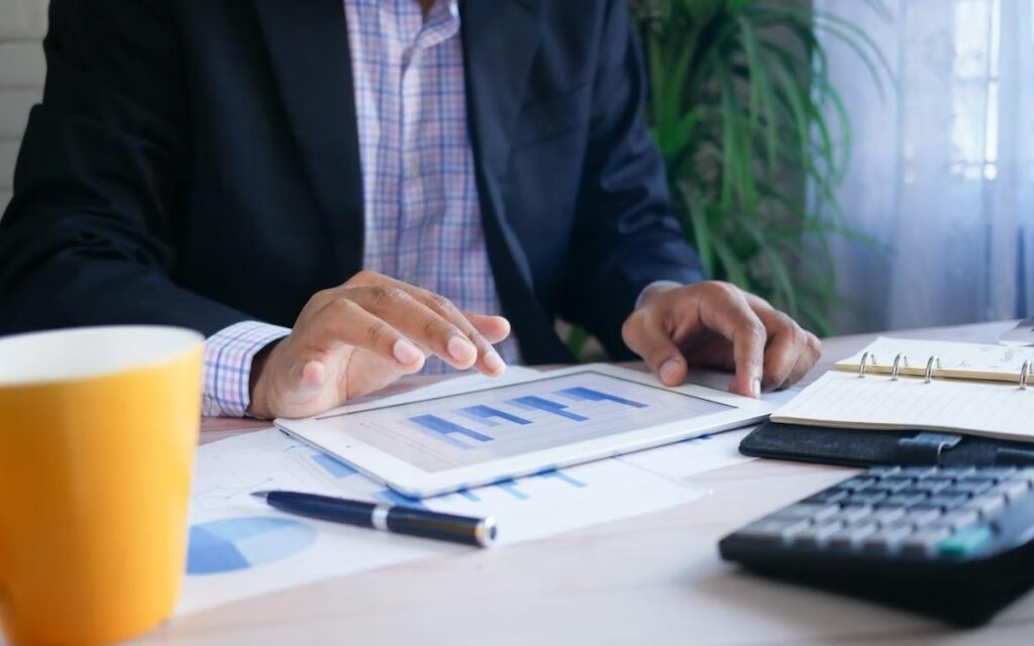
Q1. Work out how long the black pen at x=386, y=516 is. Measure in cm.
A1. 12.3

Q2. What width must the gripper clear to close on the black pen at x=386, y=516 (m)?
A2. 0.013

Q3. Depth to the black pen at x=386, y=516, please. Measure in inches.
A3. 30.5

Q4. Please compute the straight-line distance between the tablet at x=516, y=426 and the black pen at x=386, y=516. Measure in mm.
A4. 187

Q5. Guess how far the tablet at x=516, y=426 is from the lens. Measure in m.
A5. 0.947

